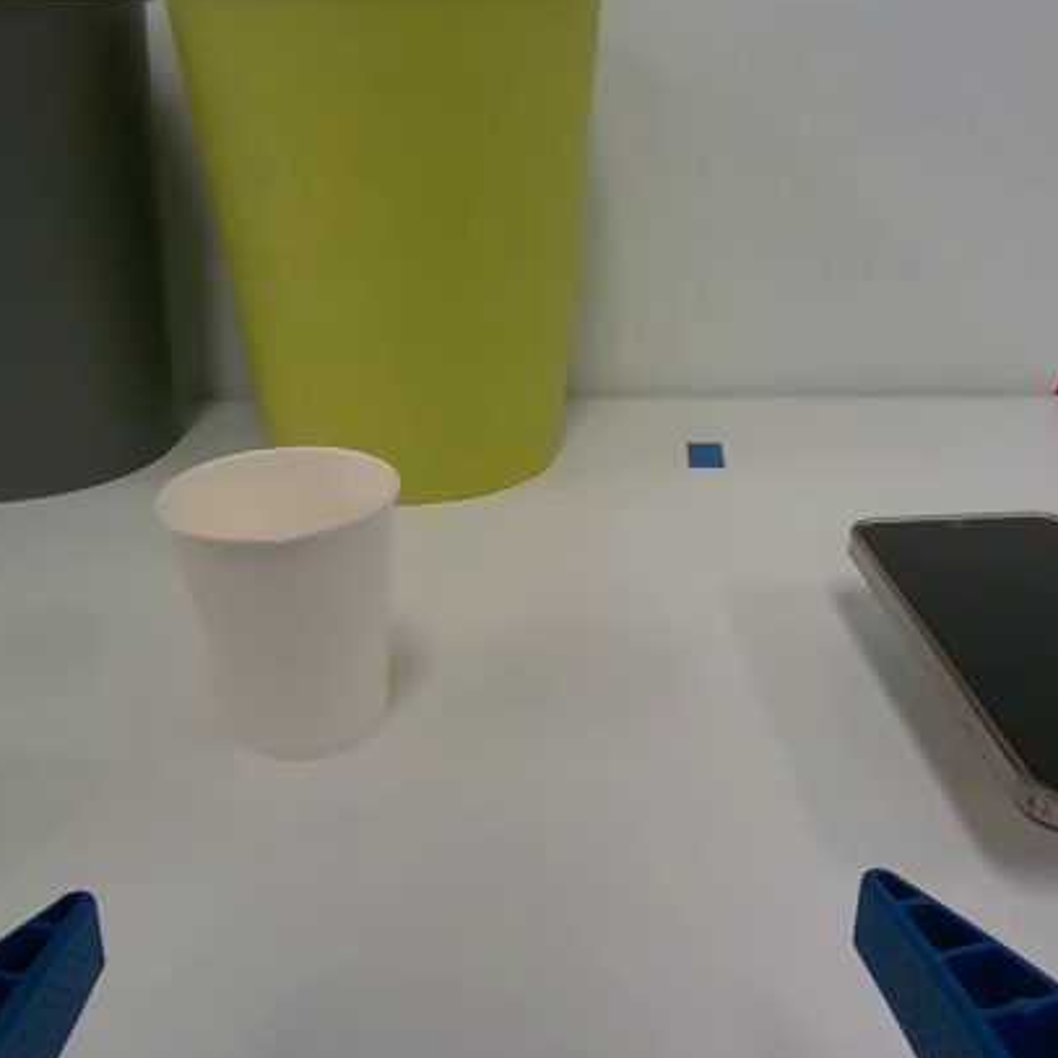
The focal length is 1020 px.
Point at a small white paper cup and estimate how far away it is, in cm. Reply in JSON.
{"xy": [289, 601], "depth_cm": 28.8}
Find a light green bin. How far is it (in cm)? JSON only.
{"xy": [406, 227], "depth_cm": 43.4}
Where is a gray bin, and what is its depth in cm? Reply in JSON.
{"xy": [3, 250], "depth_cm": 46.4}
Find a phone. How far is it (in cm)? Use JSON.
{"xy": [1002, 640], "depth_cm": 30.1}
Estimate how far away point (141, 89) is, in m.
0.496
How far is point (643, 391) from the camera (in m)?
0.644
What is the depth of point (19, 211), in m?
0.459
